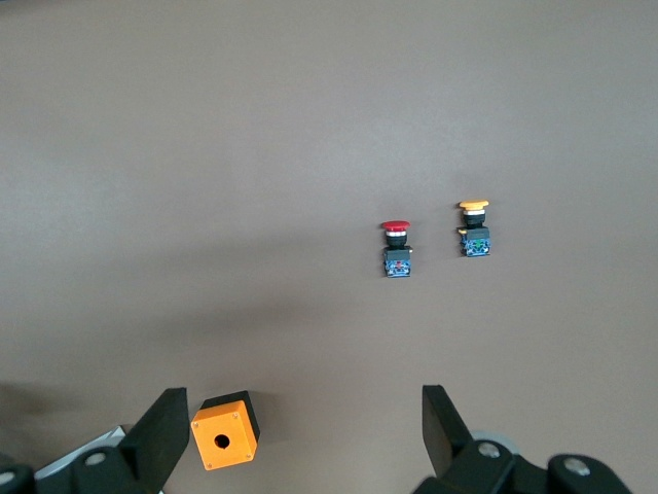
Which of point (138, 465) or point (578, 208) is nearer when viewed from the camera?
point (138, 465)

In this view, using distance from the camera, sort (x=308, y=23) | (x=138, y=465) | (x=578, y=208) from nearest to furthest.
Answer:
(x=138, y=465), (x=308, y=23), (x=578, y=208)

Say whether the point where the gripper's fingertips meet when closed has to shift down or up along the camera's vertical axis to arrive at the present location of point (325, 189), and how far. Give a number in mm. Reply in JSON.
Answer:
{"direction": "up", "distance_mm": 144}

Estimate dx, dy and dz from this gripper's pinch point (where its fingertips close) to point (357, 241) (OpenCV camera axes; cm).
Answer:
(4.8, -7.0, 41.7)

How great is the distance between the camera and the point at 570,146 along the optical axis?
559 millimetres

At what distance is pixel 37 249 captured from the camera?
23.02 inches

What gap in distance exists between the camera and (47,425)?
624 millimetres

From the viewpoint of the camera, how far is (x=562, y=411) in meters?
0.617

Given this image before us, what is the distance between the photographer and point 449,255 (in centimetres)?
58.3

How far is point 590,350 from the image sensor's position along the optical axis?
1.977 ft

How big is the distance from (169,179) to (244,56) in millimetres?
202

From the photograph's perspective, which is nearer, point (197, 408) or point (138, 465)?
point (138, 465)

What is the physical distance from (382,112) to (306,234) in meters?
0.201

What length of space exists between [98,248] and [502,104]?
0.618 metres

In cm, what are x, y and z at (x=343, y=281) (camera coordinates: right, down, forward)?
(1.8, 4.8, 58.9)

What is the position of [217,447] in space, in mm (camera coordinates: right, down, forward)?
(-161, 281, 559)

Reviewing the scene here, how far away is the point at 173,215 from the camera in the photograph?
1.893 ft

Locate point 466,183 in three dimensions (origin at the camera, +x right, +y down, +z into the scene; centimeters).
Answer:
(19.3, -9.3, 56.8)

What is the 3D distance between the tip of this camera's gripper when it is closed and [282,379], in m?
0.474

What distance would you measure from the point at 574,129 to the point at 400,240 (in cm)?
29.2

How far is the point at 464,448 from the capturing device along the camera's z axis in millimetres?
111

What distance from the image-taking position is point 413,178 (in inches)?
22.32

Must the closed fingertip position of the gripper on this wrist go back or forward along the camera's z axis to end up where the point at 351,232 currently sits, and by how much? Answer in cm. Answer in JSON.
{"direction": "forward", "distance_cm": 41.5}

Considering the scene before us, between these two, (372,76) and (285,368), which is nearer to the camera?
(372,76)

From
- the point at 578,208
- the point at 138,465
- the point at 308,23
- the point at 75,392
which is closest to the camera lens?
the point at 138,465

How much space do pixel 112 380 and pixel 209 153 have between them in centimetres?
38.1

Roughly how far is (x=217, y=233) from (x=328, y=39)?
31.1 cm
